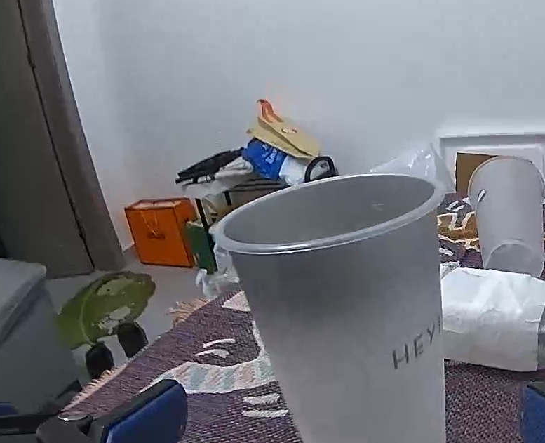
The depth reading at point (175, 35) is 2.3 m.
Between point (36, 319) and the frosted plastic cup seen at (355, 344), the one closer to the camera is the frosted plastic cup seen at (355, 344).
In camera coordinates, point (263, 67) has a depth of 2.1 m.
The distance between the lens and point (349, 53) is 1.9 m.
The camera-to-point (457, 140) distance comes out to 1.8 m.
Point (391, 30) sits 1.8 m from the camera.
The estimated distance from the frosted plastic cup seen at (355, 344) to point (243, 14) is 2.1 m.
